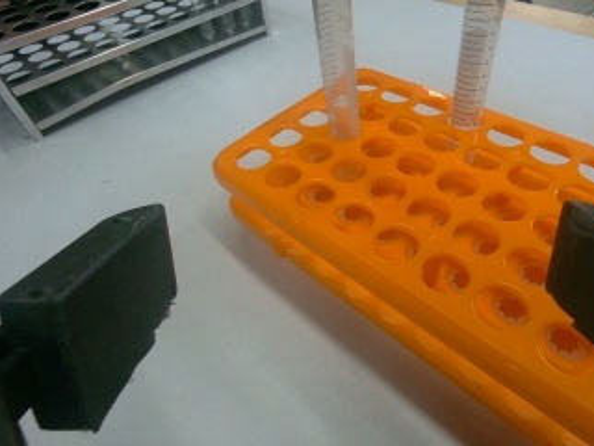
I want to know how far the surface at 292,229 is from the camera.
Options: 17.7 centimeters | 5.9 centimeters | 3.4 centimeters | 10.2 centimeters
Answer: 17.7 centimeters
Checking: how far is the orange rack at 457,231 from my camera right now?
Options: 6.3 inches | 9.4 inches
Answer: 6.3 inches
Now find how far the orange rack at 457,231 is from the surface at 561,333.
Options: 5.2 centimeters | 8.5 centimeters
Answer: 5.2 centimeters
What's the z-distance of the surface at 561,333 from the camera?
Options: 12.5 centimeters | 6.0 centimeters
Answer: 12.5 centimeters
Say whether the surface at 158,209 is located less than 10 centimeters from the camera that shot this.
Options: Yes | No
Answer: Yes
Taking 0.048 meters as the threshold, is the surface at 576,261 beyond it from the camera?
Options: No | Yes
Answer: Yes
